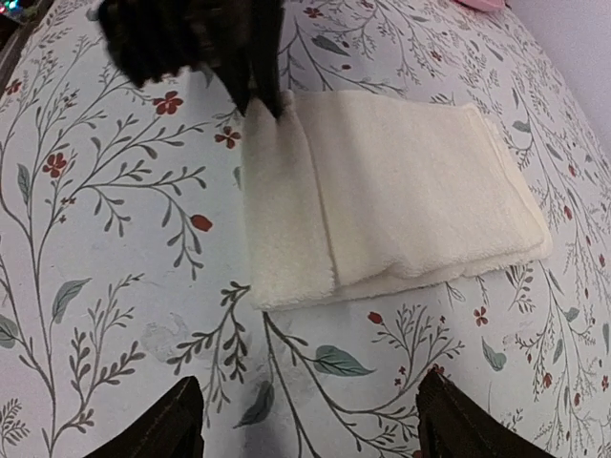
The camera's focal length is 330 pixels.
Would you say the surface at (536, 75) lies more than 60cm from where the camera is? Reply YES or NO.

NO

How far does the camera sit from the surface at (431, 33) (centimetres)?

approx. 29.1cm

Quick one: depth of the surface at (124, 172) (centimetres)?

approx. 15.4cm

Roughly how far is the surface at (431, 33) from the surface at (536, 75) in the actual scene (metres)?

approx. 0.196m

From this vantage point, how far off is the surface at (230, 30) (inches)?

approx. 2.4in

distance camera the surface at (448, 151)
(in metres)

approx. 0.208m

